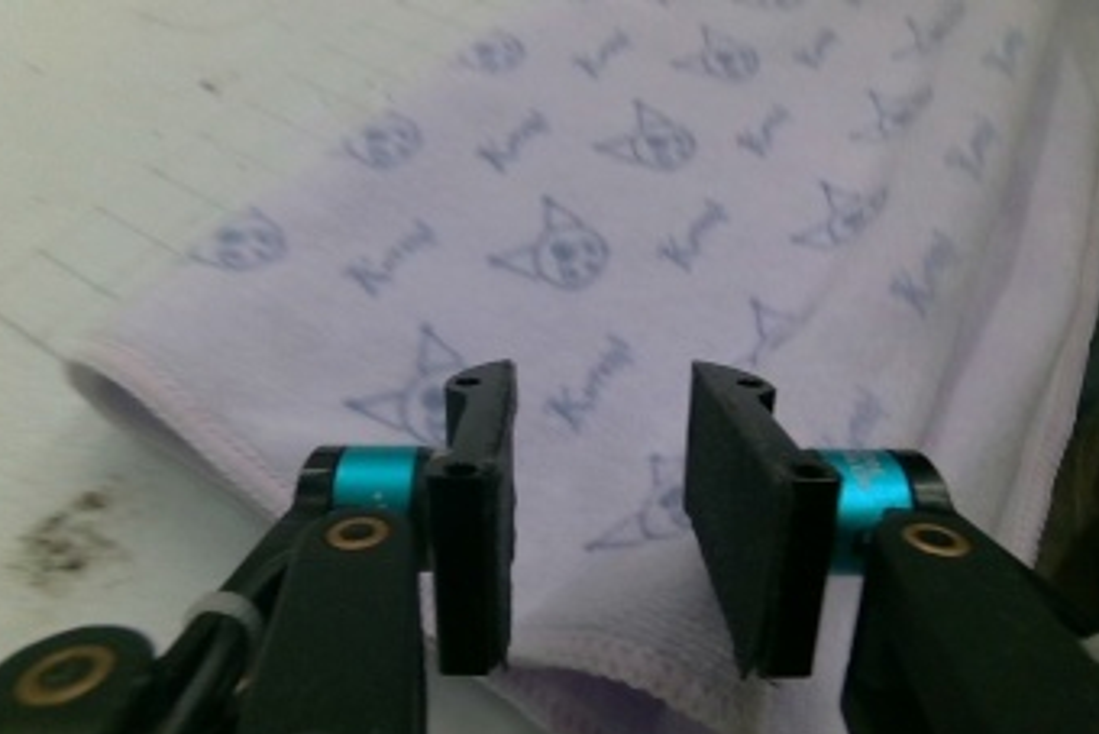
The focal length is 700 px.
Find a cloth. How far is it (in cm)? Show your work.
Location: (777, 185)
Endpoints: (433, 76), (1042, 513)
Apparent size = √((1042 − 433)² + (513 − 76)²) = 750 px
Physical size ≈ 21.0 cm
Distance from the camera = focal length × physical size ÷ apparent size = 700 × 21.0 ÷ 750 = 19.6 cm
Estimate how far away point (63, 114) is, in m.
0.22
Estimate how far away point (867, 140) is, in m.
0.23
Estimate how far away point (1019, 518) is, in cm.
16.2
